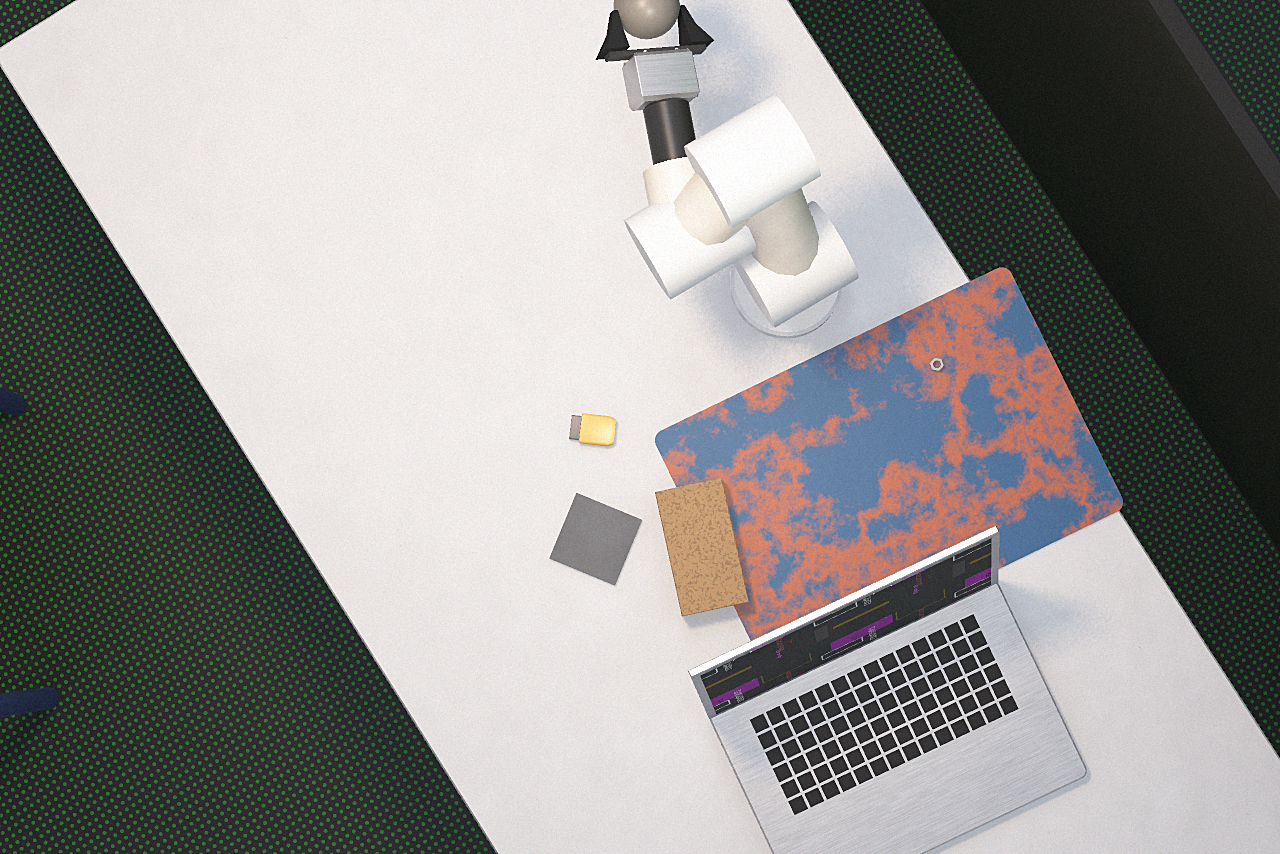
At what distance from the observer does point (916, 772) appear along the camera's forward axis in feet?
10.201

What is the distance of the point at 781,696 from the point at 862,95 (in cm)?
100.6

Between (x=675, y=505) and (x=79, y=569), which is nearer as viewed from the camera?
(x=675, y=505)

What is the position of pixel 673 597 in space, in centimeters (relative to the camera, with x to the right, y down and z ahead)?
(3.6, 18.2, 313.3)

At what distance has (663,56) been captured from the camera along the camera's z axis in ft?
9.581

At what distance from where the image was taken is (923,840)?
10.186 feet

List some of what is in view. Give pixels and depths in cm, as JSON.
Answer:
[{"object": "tile", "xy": [595, 539], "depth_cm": 313.3}, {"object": "laptop", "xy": [891, 713], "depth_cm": 311.2}]

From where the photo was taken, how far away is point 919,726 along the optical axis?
3111 millimetres

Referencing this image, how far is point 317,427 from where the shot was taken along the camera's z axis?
314.5 cm

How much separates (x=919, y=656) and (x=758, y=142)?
639 millimetres

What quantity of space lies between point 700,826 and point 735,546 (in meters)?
0.300

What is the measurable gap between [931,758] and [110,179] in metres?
1.076

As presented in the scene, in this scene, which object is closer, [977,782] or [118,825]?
[977,782]

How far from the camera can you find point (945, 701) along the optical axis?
3.113 meters

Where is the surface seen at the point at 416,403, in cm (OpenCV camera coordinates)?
(-24.0, -2.5, 314.6)

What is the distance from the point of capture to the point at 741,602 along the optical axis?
3100 mm

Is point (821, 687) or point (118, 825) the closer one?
point (821, 687)

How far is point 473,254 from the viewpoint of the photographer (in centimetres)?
315.6
